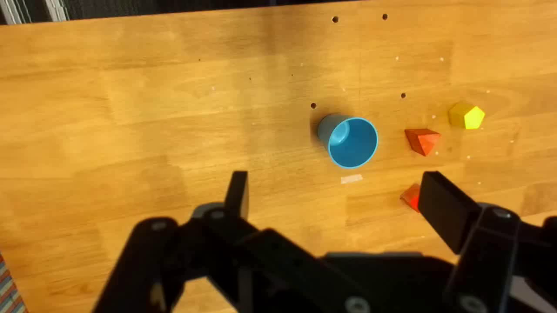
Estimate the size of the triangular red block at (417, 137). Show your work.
True size ≈ 5.6 cm
Edge pixels: (404, 130), (434, 146)
Apparent size = √((434 − 404)² + (146 − 130)²) = 34 px
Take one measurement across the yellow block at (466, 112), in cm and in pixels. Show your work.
True size ≈ 4.3 cm
Edge pixels: (462, 128), (469, 103)
Apparent size = √((469 − 462)² + (128 − 103)²) = 26 px
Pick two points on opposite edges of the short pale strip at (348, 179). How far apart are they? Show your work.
True size ≈ 3.9 cm
Edge pixels: (340, 181), (362, 177)
Apparent size = √((362 − 340)² + (181 − 177)²) = 22 px
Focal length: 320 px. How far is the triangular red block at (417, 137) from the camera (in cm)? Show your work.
Distance = focal length × true size ÷ apparent size = 320 × 5.6 ÷ 34 = 52.7 cm
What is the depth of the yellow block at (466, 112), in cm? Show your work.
Distance = focal length × true size ÷ apparent size = 320 × 4.3 ÷ 26 = 52.9 cm
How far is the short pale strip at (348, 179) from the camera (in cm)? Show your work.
Distance = focal length × true size ÷ apparent size = 320 × 3.9 ÷ 22 = 56.7 cm
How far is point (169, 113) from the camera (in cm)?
47.9
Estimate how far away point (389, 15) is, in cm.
49.4
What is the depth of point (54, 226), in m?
0.50
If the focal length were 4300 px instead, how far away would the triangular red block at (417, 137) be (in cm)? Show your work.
Distance = focal length × true size ÷ apparent size = 4300 × 5.6 ÷ 34 = 708.2 cm
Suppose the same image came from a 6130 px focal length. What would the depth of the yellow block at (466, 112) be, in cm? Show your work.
Distance = focal length × true size ÷ apparent size = 6130 × 4.3 ÷ 26 = 1013.8 cm
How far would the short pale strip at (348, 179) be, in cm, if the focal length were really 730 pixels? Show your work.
Distance = focal length × true size ÷ apparent size = 730 × 3.9 ÷ 22 = 129.4 cm
